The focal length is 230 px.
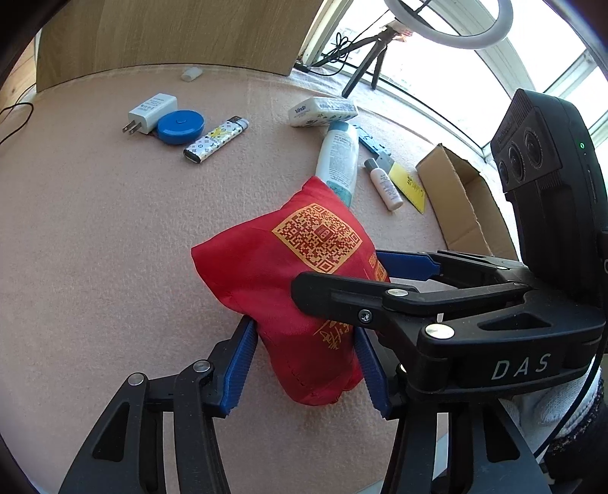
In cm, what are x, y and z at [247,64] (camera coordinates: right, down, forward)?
(-9.9, -33.3, 28.7)

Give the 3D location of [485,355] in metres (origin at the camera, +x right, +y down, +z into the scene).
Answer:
(0.045, 0.024, 0.042)

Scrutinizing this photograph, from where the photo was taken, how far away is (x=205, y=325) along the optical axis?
14.2 cm

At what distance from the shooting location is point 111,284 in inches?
4.82

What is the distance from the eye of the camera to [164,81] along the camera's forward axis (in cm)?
21.4

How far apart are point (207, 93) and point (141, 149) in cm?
13.2

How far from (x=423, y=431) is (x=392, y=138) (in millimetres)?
427

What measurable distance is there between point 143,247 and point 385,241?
227mm

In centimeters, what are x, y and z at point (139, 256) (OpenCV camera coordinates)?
(-12.0, -0.2, 13.9)

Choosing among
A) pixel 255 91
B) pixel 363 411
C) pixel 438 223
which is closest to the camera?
pixel 363 411

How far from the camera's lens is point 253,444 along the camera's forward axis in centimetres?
11.9

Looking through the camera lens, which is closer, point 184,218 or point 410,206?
point 184,218

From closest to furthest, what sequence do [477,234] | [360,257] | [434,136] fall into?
[360,257]
[477,234]
[434,136]

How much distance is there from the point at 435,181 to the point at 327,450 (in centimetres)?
36.1

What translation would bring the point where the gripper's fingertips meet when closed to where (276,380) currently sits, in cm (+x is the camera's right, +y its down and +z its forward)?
(-2.0, 4.8, 1.4)

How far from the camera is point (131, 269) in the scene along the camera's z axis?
133 mm

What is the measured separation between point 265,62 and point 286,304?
16.13 inches

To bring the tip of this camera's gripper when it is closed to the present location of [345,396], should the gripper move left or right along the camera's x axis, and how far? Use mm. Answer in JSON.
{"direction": "right", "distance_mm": 31}

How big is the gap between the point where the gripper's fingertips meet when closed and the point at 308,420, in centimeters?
8.2

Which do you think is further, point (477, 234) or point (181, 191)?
point (477, 234)

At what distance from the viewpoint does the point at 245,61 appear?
28.2 cm

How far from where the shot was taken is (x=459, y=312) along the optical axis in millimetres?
65

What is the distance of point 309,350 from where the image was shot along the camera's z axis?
102 millimetres

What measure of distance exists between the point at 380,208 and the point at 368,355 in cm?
20.8

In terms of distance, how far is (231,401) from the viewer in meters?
0.067

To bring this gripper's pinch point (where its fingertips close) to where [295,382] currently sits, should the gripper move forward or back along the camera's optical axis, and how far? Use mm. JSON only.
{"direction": "back", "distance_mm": 25}

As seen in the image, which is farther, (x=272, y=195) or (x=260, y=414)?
(x=272, y=195)
